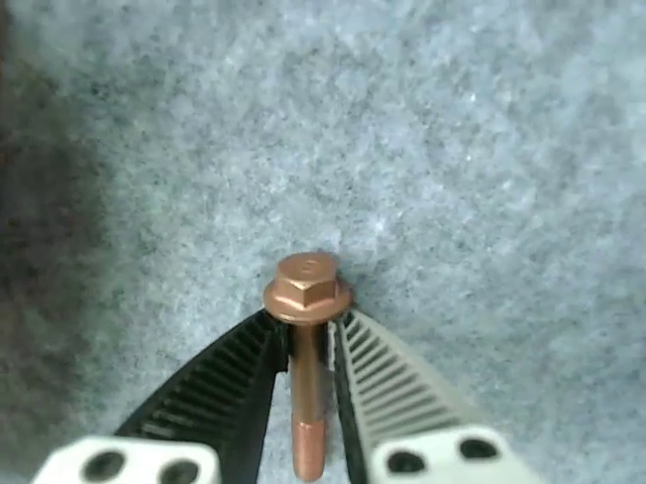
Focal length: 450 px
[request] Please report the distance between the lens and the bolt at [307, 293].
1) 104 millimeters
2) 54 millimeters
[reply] 1
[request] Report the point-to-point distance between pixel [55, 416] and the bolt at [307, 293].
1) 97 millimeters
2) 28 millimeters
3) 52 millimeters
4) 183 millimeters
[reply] 1
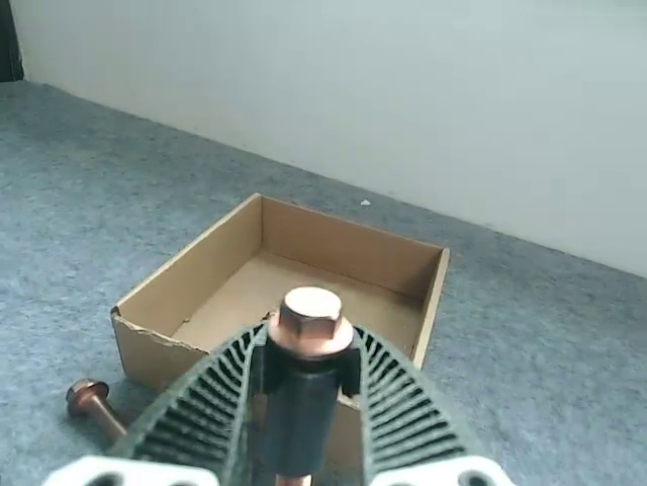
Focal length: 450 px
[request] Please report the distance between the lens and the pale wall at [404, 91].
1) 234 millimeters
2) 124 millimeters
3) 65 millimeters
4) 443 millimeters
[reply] 4
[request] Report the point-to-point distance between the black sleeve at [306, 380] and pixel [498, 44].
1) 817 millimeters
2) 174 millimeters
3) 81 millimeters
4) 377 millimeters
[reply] 4
